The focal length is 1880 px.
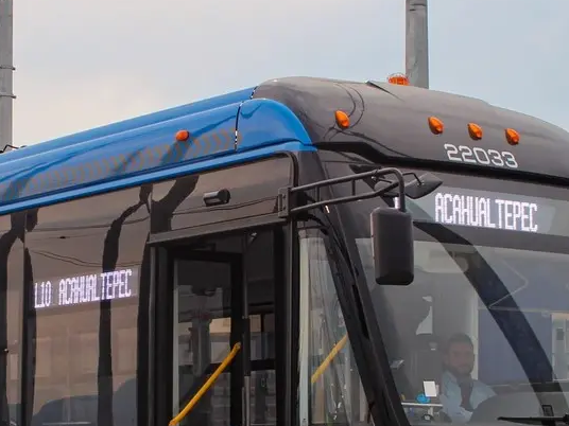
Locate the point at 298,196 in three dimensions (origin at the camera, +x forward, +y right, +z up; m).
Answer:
(10.11, 0.08, 0.09)

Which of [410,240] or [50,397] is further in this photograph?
[50,397]

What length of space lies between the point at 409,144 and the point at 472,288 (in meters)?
0.92

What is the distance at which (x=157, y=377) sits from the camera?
35.6 ft

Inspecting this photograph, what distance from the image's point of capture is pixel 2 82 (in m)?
27.1

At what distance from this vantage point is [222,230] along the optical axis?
10.6m

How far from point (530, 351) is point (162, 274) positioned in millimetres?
2207

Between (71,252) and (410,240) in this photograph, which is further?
(71,252)

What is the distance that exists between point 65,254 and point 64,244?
80 mm

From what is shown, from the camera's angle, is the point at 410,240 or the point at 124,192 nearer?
the point at 410,240

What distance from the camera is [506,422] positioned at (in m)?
10.1

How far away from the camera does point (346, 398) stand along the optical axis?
983cm

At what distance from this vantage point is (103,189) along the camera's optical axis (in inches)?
458

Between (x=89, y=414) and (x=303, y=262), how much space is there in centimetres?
207

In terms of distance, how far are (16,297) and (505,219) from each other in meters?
3.46

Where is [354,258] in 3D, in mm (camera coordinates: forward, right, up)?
(9909, 365, -238)

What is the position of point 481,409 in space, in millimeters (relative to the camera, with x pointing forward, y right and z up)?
(10007, 1045, -1046)

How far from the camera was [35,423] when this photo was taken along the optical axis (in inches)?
468

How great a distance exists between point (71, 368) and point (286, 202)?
2.22m

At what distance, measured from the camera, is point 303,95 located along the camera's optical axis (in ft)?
34.0

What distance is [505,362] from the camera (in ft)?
33.3
